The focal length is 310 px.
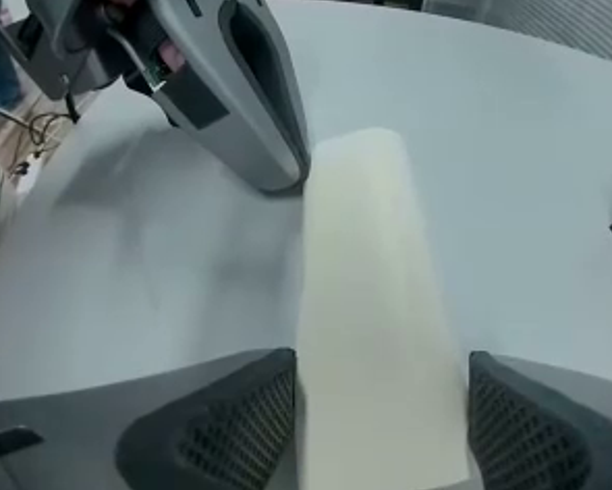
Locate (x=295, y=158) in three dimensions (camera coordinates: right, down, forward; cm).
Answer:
(-0.6, -4.1, 15.0)

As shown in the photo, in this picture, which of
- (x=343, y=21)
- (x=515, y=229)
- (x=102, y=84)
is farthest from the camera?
(x=343, y=21)

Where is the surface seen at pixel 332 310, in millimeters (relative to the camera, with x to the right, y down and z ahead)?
(11, 28, 133)

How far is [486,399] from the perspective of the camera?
0.09m

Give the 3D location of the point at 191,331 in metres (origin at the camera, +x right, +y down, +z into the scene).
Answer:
(-0.054, 0.041, 0.149)

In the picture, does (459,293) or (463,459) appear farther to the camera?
(459,293)

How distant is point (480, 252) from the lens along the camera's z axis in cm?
16.5

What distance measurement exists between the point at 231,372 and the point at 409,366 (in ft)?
0.21

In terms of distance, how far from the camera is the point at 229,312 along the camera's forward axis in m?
0.15

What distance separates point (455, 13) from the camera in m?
1.53

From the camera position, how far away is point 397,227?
5.40 inches

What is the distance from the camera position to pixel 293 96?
15.9cm

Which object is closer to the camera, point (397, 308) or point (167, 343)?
point (397, 308)

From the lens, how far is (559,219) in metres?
0.17

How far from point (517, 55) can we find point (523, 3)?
45.05 inches

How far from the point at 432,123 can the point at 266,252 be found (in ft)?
0.55

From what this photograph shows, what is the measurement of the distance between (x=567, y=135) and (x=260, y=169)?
287 mm

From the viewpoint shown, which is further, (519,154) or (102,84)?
(519,154)

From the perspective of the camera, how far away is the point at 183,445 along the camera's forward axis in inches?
2.43

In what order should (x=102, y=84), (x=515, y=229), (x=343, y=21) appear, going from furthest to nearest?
(x=343, y=21) > (x=515, y=229) > (x=102, y=84)

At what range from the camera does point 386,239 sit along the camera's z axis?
13.7 cm

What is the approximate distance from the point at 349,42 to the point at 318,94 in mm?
116

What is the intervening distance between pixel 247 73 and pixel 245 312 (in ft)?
0.36
